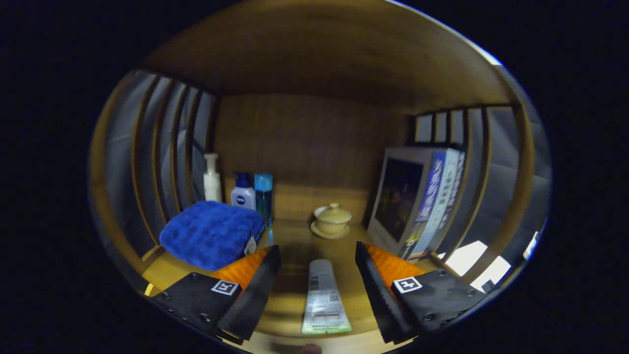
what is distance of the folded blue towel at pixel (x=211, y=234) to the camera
Approx. 22.0cm.
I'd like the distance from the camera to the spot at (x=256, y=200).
Approx. 35.1cm.
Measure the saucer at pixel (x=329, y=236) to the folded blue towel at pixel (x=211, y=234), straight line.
Approx. 24.4cm.
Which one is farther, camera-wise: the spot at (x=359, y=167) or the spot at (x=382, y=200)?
The spot at (x=359, y=167).
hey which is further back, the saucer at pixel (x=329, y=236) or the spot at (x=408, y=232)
The saucer at pixel (x=329, y=236).
